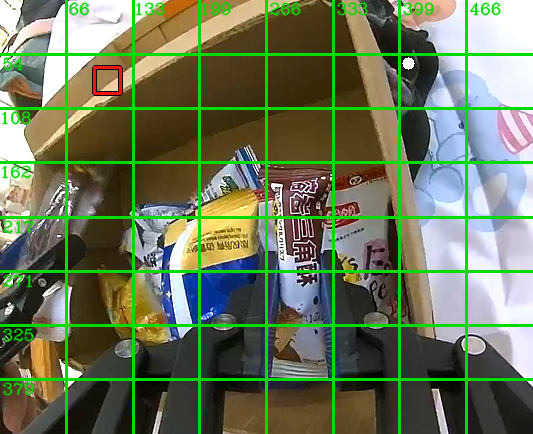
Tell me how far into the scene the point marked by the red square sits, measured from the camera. 31.5 cm
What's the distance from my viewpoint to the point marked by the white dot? 19.3 cm
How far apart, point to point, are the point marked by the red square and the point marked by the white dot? 31.8 cm
